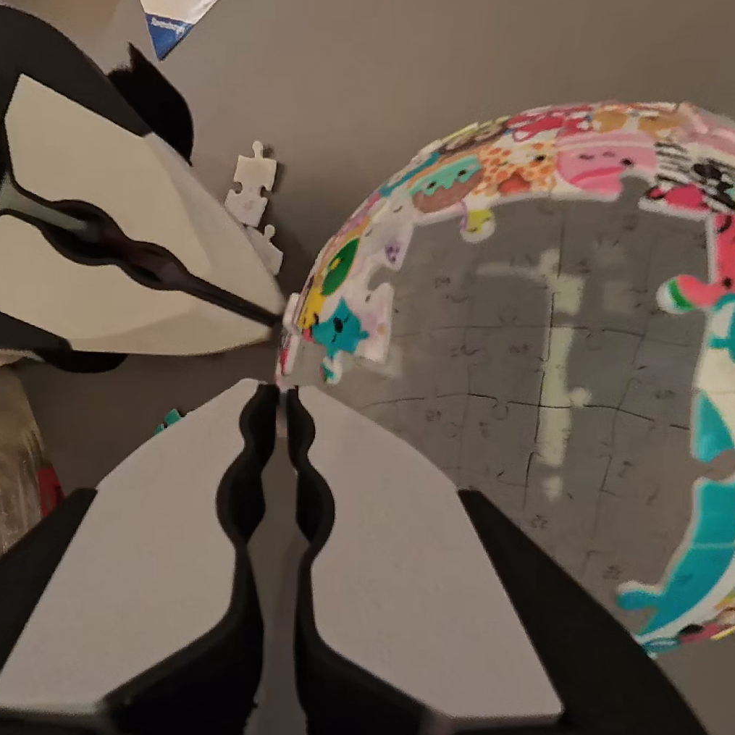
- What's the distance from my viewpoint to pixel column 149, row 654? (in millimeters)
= 61
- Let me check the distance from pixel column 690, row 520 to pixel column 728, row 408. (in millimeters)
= 19
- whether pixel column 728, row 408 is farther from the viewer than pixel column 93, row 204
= No
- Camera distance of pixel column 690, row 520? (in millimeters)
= 104
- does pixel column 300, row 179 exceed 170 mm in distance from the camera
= Yes
